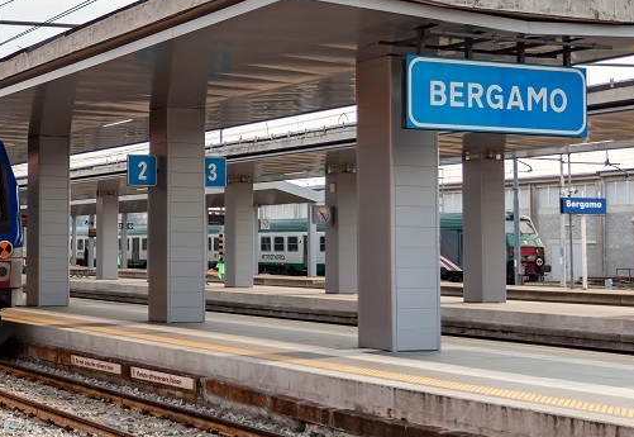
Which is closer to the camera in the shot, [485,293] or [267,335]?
[267,335]

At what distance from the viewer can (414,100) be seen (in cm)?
1350

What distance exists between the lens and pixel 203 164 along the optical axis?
811 inches

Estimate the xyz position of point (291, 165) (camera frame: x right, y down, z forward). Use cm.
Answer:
(-81, -170, 3656)

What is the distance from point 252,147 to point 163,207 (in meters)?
13.2

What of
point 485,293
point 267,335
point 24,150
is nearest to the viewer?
point 267,335

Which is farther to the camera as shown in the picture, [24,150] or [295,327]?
[24,150]

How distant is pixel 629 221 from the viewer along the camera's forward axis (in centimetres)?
5388

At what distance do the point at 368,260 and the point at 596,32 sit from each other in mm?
4109

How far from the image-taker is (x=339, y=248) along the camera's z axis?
110 ft

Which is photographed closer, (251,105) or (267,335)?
(267,335)

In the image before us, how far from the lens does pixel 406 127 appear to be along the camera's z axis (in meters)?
13.6

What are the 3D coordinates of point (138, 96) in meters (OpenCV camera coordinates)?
(-3.15, -2.15, 20.09)

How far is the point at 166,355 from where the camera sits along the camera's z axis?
594 inches

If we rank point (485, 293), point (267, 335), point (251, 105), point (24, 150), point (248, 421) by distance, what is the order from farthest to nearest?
point (24, 150), point (485, 293), point (251, 105), point (267, 335), point (248, 421)

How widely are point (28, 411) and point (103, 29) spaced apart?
5507 mm

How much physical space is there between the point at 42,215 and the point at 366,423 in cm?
1587

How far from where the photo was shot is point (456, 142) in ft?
94.2

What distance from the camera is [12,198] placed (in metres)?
18.4

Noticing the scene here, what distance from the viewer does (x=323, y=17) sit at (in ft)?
43.2

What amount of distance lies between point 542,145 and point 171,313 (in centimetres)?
1255

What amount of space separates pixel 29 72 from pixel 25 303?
9473 millimetres

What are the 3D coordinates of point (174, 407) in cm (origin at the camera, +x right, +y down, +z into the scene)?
(-162, 213, 1299)
